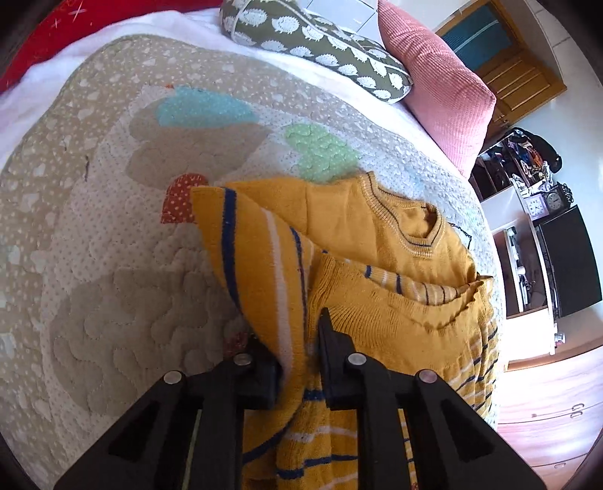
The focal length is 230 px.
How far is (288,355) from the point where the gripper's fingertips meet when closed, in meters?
0.042

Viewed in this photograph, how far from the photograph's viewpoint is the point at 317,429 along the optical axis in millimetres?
102

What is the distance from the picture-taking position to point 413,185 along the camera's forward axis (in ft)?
0.960

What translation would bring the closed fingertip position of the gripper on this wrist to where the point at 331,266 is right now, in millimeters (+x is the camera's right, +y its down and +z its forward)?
(21, -27, 17)

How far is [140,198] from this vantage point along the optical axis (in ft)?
0.395

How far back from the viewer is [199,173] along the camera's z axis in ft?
0.485

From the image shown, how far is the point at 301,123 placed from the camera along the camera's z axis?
0.712 feet

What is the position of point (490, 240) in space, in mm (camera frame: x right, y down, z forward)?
(512, -37, 467)

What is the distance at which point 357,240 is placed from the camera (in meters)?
0.188

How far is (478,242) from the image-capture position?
0.370m

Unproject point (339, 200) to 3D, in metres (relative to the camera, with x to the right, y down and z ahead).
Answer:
(0.033, -0.045, 0.189)

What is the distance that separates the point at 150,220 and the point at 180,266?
3.6 centimetres

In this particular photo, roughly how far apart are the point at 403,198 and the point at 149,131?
0.925ft

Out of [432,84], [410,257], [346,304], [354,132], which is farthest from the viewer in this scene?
[432,84]

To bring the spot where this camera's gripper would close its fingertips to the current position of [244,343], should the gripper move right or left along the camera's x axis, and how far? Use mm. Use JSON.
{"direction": "left", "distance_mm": 33}

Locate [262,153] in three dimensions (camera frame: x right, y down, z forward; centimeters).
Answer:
(-3.2, -8.5, 18.3)

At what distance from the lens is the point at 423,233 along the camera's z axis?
25.0cm

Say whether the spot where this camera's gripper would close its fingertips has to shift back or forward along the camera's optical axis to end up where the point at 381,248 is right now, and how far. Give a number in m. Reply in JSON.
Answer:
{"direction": "forward", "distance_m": 0.068}

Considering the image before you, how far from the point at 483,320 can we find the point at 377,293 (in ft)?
0.706

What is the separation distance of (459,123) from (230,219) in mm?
469

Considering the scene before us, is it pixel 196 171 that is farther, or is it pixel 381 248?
pixel 381 248

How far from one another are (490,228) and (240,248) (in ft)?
5.897

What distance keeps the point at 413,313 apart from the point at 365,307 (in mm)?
60

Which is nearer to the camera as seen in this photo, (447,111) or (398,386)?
(398,386)

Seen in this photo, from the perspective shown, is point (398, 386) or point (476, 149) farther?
point (476, 149)

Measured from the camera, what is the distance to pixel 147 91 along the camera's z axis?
139mm

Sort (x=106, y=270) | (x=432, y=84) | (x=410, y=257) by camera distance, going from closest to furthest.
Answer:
1. (x=106, y=270)
2. (x=410, y=257)
3. (x=432, y=84)
